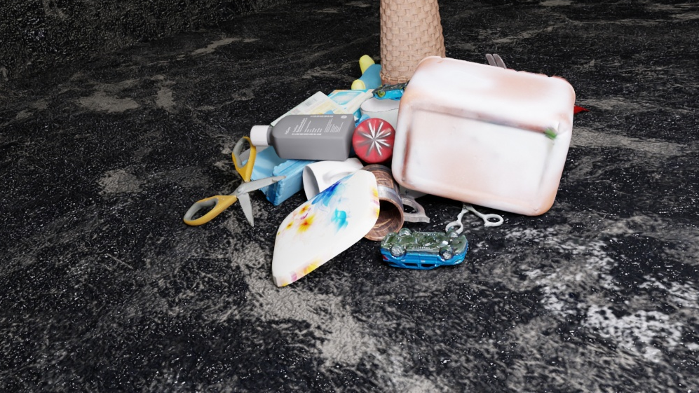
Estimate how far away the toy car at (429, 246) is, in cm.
88.0
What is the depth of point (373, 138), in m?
1.095
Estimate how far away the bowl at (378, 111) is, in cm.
136.6
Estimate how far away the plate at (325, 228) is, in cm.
93.9
